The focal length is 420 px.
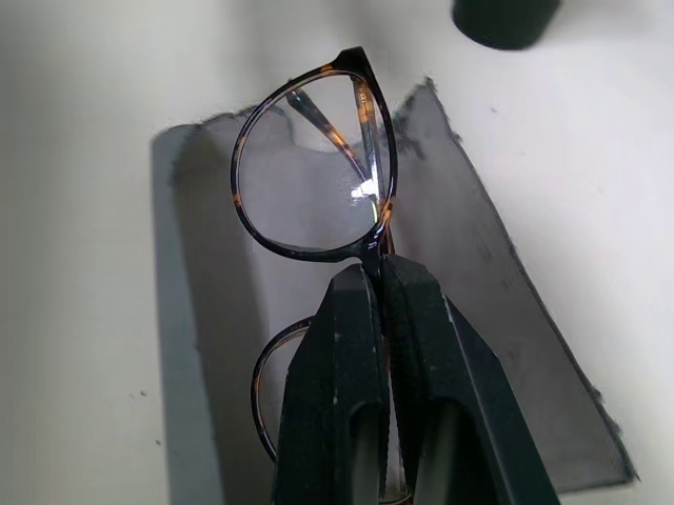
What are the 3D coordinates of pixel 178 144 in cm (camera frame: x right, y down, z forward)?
(-6.5, -4.5, 17.4)

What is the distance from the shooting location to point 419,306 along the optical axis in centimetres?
7.2

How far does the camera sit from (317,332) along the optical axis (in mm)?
72

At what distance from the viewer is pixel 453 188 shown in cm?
17.8

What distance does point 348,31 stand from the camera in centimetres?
23.6

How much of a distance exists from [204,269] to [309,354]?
9.1 centimetres

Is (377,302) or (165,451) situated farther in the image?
(165,451)

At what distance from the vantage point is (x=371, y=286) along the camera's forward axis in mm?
83

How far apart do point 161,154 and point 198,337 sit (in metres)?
0.08

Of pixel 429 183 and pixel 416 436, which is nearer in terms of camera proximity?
pixel 416 436

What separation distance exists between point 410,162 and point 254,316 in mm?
95

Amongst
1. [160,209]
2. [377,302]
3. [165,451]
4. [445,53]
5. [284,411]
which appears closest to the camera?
[284,411]

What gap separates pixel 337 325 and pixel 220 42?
20.4cm

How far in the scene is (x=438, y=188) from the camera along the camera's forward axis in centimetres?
17.7

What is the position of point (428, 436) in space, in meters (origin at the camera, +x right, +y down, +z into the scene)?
(0.014, 0.027, 0.061)

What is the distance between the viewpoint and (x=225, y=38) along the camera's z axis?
0.22 metres

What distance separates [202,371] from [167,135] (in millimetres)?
104

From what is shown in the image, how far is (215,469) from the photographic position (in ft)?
0.38

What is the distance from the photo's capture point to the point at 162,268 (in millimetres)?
148

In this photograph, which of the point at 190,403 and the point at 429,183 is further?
the point at 429,183

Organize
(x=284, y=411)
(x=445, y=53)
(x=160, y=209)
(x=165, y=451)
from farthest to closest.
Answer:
(x=445, y=53) > (x=160, y=209) > (x=165, y=451) > (x=284, y=411)

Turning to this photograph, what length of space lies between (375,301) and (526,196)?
0.13m

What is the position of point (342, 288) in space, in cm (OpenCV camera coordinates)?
(0.2, 0.7, 8.1)
